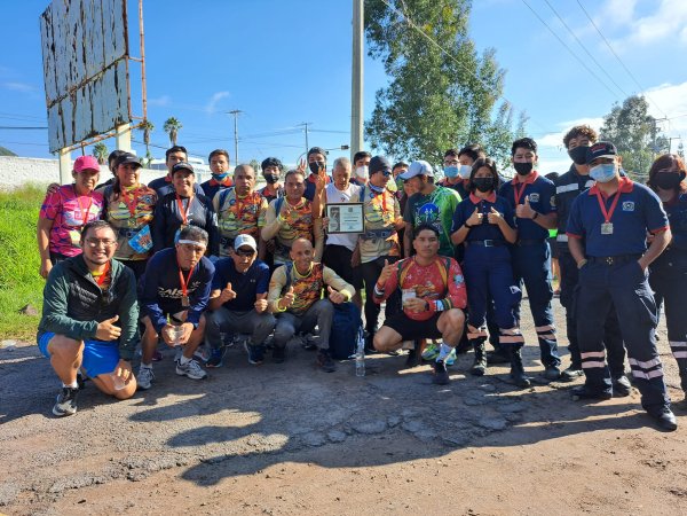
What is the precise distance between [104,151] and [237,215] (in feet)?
150

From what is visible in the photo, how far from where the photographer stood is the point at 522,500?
8.94 ft

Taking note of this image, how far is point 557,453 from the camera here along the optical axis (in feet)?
10.7

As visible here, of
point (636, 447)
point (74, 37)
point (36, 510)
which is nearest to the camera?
point (36, 510)

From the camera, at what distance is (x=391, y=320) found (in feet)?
16.4

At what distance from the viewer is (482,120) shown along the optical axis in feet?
68.8

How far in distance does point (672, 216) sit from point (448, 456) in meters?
2.92

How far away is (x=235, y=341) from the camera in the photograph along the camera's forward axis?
19.5 feet

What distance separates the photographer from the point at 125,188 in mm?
5074

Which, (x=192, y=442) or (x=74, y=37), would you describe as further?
(x=74, y=37)

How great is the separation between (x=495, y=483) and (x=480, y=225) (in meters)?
2.44

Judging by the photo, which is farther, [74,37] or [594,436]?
[74,37]

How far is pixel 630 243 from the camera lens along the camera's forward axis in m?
3.81

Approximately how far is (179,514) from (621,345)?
3891 millimetres

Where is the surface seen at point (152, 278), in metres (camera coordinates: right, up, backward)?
(-1.83, -0.19, -4.55)

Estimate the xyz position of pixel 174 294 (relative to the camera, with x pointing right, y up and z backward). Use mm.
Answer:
(-1661, -355, -4680)

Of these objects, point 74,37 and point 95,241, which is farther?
point 74,37

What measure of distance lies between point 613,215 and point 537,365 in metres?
1.97

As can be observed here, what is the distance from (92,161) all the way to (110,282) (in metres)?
1.51

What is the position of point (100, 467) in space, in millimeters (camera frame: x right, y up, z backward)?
(-1608, -1381, -3145)

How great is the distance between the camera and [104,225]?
4.04 meters

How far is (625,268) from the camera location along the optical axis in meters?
3.81

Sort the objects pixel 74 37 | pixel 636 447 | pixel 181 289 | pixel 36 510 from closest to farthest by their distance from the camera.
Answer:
pixel 36 510 < pixel 636 447 < pixel 181 289 < pixel 74 37
